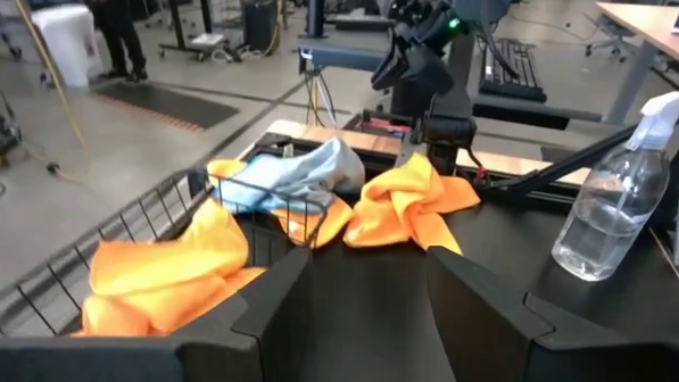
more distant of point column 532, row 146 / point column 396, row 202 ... point column 532, row 146
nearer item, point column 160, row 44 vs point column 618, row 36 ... point column 618, row 36
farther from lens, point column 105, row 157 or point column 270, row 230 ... point column 105, row 157
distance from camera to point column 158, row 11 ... 18.3ft
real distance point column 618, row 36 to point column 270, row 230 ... 16.0ft
